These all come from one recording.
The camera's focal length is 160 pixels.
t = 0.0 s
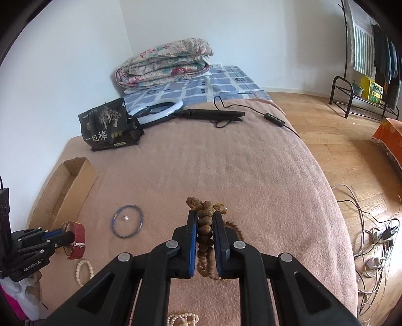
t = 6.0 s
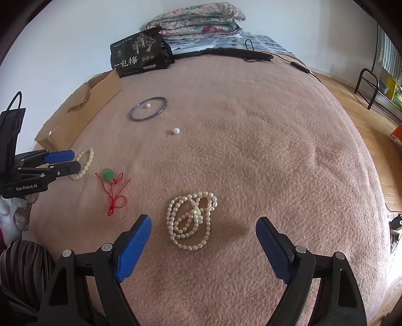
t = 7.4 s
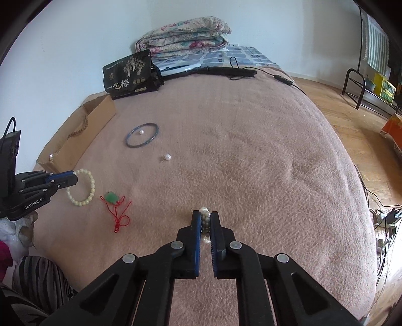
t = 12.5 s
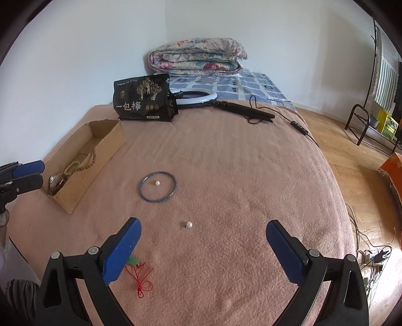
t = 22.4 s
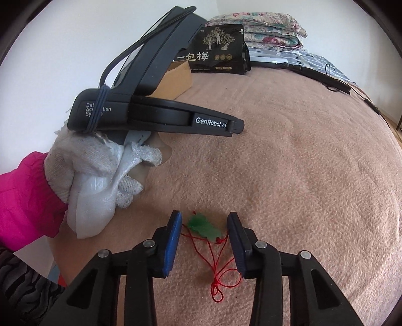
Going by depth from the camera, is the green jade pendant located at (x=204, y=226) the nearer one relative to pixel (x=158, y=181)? Yes
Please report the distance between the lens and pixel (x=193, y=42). I'd estimate 0.341m.
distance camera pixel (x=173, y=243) Depth: 0.086m.
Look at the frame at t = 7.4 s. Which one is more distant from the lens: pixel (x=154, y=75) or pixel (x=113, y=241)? Pixel (x=154, y=75), it's more distant.
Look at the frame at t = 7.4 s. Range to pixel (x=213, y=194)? Its depth is about 0.189m.
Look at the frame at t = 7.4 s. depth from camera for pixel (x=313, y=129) I'd say 0.236m.
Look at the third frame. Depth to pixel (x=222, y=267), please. It's about 0.065m away.
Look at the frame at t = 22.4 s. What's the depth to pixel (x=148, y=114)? It's 0.084m away.
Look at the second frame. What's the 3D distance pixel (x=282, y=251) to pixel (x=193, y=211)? roughly 0.086m
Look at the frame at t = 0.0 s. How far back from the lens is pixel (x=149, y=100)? Somewhere near 0.760m.
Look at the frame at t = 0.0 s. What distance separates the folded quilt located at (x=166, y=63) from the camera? Depth: 0.886m.
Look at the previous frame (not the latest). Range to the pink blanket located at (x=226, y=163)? Maybe 0.319m.
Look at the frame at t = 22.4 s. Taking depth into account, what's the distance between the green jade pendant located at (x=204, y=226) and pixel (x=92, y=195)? My estimate is 0.097m.
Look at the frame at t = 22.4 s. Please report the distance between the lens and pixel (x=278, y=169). It's about 0.145m away.
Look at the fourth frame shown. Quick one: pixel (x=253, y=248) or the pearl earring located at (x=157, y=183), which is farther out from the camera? The farther one is the pearl earring located at (x=157, y=183).
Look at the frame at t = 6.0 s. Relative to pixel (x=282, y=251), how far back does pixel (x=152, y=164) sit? It's 0.109m deeper.
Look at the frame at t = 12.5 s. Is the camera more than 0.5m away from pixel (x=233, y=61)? Yes
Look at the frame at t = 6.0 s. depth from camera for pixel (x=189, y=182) Maybe 0.158m.
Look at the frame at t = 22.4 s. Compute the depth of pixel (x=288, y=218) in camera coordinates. It's roughly 0.114m from the lens.
